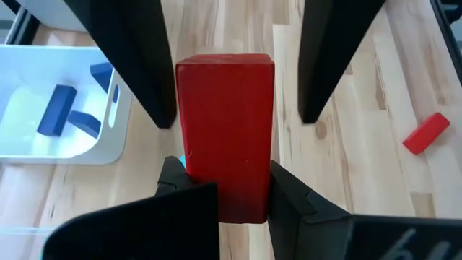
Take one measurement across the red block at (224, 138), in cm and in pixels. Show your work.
Physical size ≈ 2.9 cm
Endpoints: (183, 138), (271, 138)
Size in the image = 271 - 183 = 88 px
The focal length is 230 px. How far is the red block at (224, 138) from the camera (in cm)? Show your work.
Distance from the camera = focal length * physical size / size in the image = 230 * 2.9 / 88 = 7.6 cm
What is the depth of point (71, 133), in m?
0.334
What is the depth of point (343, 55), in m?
0.067
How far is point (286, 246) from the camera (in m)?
0.072
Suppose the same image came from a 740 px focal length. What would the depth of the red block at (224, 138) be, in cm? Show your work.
Distance from the camera = focal length * physical size / size in the image = 740 * 2.9 / 88 = 24.4 cm
